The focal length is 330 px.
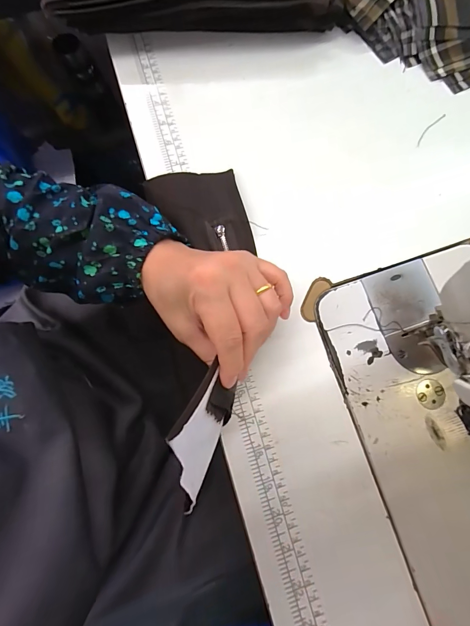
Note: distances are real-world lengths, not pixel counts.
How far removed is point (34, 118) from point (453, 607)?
3.779 ft

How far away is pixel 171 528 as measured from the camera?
0.446 m

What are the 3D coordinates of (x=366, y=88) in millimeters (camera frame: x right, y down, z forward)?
(146, -250, 319)

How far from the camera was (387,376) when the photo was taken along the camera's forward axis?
291 millimetres

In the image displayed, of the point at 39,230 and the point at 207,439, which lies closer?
the point at 207,439

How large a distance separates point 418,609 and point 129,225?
373mm

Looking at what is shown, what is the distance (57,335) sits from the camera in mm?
445

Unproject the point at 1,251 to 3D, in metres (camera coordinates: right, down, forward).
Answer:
(-0.210, -0.061, 0.319)

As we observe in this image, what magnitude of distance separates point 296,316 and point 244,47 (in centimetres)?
31.3

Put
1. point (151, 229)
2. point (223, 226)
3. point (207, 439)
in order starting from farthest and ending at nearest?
point (223, 226) → point (151, 229) → point (207, 439)

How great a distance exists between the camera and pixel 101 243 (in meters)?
0.264

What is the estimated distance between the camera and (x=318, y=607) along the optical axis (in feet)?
0.919

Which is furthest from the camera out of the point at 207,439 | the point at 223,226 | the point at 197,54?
the point at 197,54

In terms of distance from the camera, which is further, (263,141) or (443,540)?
(263,141)

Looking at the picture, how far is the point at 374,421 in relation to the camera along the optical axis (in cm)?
28.9

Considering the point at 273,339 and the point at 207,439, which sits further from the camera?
the point at 273,339

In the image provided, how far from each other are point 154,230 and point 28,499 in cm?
21.1

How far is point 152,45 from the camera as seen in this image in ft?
1.139

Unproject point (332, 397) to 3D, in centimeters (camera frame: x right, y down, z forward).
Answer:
(8.7, 7.0, 29.4)

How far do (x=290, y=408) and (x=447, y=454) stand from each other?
0.137 meters

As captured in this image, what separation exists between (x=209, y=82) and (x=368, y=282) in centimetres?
28.3

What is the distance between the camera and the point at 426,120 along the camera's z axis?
309 millimetres

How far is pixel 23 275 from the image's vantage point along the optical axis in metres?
0.337
